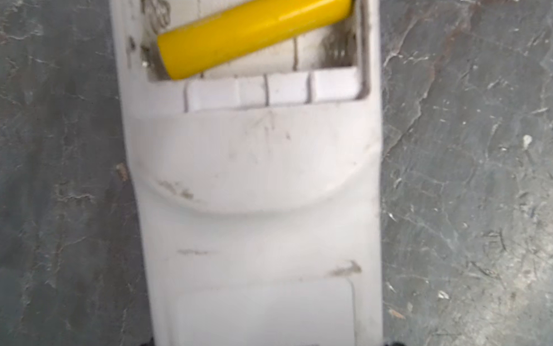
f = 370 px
is the point at (347, 220) further away than 19 centimeters from cam
Answer: no
how far behind the point at (482, 11), depth-wise, is the point at (69, 164)?
Answer: 3.3 centimeters
How far is the point at (16, 220) to the point at (347, 220)?
Answer: 19.5 centimeters
Checking: how far is the point at (441, 314) from my camera right now?
Answer: 16.8 centimeters
Which of the point at (16, 220) and the point at (301, 137) is at the front, depth-wise?
Answer: the point at (301, 137)
Estimate the real-world distance between the point at (230, 113) and the point at (441, 314).
Answer: 14.2 centimeters
